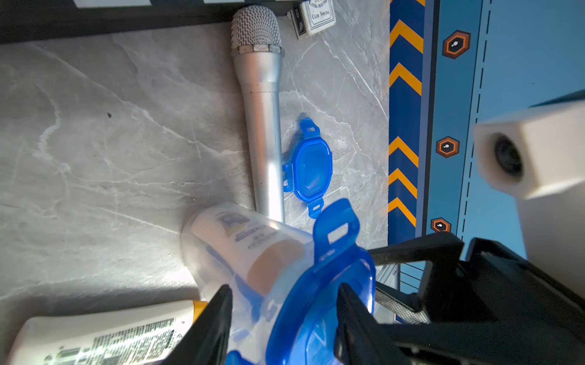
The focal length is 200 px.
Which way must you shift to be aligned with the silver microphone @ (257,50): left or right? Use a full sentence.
Relative to the gripper, the silver microphone @ (257,50) is on the left.
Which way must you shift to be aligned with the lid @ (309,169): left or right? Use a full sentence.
Relative to the gripper, the lid @ (309,169) is on the right.
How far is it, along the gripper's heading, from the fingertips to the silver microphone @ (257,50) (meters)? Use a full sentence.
In the gripper's forward direction, the gap from the tips to the silver microphone @ (257,50) measures 0.134m.
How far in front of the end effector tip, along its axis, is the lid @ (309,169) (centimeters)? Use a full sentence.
Depth-wise, along the approach, the lid @ (309,169) lies in front of the fingers by 19.5cm.
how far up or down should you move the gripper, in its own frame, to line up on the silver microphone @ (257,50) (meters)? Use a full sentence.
In the tool frame, the vertical correction needed to align with the silver microphone @ (257,50) is 0.101m up.
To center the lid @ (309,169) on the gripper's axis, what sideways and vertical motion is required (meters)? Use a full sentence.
The in-plane displacement from the gripper axis to the lid @ (309,169) amounts to 0.033m right and 0.027m down.
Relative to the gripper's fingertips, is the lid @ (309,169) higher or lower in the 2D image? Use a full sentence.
The lid @ (309,169) is higher in the 2D image.
